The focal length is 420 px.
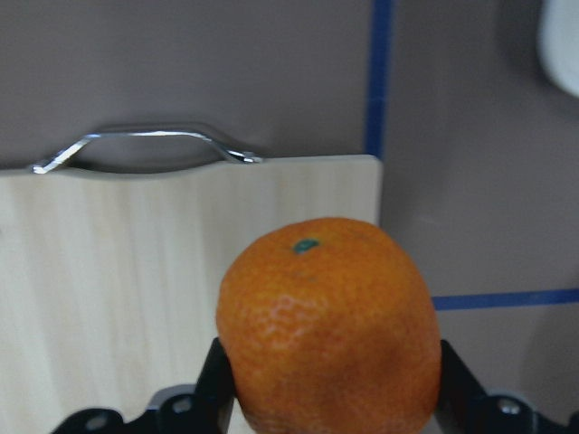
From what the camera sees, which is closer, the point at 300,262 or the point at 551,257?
the point at 300,262

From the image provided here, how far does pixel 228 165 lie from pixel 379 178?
0.259 feet

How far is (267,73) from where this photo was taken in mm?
207

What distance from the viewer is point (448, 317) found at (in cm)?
25.7

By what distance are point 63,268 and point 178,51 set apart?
132 millimetres

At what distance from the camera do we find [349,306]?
0.124 m

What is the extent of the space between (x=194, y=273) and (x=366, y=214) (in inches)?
3.91

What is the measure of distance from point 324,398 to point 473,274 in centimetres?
16.1

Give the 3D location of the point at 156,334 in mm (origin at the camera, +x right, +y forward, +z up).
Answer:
(-78, 244, -67)

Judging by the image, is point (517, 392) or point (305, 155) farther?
point (517, 392)

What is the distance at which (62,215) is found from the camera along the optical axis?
0.725 feet

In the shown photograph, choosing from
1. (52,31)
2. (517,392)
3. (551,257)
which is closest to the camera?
(52,31)

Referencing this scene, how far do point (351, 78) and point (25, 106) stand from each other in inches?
6.48

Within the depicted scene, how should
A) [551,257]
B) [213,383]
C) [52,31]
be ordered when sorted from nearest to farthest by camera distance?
1. [213,383]
2. [52,31]
3. [551,257]

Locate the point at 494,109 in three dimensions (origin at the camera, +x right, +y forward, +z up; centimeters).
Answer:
(10.4, 21.5, 5.6)

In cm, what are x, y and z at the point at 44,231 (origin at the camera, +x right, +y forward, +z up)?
(-13.2, 22.3, -0.7)

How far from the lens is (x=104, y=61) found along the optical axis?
0.205 metres

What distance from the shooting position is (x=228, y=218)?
0.730 feet

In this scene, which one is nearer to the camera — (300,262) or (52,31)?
(300,262)

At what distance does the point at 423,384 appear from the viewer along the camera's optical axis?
0.426ft

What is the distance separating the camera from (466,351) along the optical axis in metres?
0.266

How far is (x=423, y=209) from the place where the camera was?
233 millimetres

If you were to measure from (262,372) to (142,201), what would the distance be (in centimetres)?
13.0
